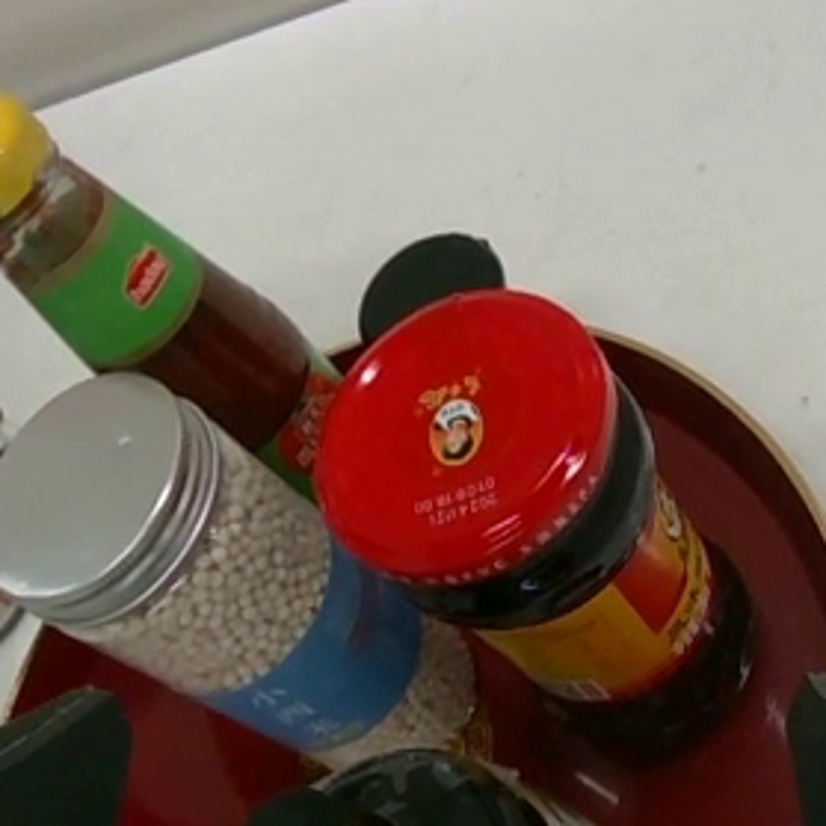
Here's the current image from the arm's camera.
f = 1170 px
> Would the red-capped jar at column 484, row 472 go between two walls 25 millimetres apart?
no
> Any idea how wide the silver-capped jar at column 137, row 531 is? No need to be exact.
55 millimetres
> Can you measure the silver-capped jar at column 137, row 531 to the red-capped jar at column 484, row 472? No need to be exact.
74 millimetres
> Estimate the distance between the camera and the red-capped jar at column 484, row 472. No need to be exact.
226 millimetres
